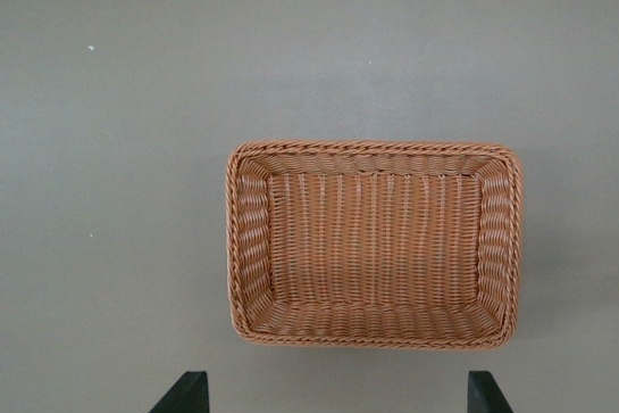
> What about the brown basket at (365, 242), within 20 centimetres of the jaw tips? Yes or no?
no
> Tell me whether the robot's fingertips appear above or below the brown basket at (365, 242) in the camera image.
below
